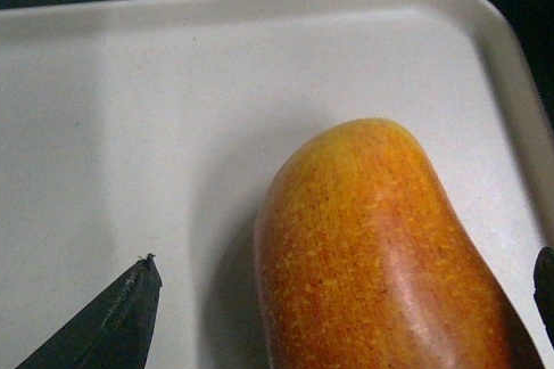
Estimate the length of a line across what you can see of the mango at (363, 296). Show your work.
Physical size ≈ 5.1 cm
Edges: (263, 317), (490, 271)
Size in pixels = √((490 − 263)² + (317 − 271)²) = 232 px
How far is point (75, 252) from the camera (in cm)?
14.2
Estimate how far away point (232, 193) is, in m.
0.153
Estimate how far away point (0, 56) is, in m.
0.162
